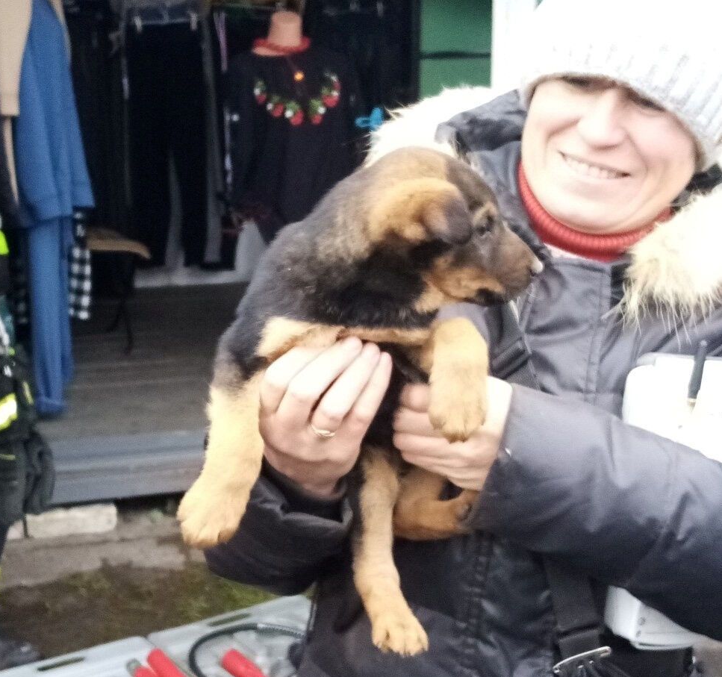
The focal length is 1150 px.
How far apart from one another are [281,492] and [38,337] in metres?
4.49

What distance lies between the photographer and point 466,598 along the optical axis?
1.65 m

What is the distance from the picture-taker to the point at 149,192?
7.75 m

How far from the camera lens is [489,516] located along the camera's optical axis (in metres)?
1.51

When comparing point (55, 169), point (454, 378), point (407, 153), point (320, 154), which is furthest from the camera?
point (320, 154)

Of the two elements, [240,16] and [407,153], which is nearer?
[407,153]

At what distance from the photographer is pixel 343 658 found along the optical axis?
1.80 meters

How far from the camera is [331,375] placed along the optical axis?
5.00ft

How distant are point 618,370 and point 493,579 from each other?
362 mm

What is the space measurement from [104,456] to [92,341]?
7.40 feet

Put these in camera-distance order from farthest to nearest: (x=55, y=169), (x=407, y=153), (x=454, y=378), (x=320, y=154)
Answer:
(x=320, y=154), (x=55, y=169), (x=407, y=153), (x=454, y=378)

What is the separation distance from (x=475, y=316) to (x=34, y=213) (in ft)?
13.5

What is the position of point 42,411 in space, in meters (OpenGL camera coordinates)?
(-1.69, -0.39, -6.01)

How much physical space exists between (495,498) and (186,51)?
20.7 ft

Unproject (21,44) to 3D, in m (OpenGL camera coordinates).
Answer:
(-1.53, 1.32, -5.12)

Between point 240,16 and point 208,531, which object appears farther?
point 240,16

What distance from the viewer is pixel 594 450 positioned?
1.50m

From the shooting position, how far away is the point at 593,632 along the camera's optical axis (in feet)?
5.28

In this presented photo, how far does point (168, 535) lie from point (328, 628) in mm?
3823

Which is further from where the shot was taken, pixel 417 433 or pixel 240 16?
pixel 240 16

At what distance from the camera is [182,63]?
7.34 m

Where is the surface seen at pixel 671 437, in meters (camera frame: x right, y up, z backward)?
(0.42, -0.14, -1.59)

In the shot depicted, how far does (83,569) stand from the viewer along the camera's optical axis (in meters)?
5.23
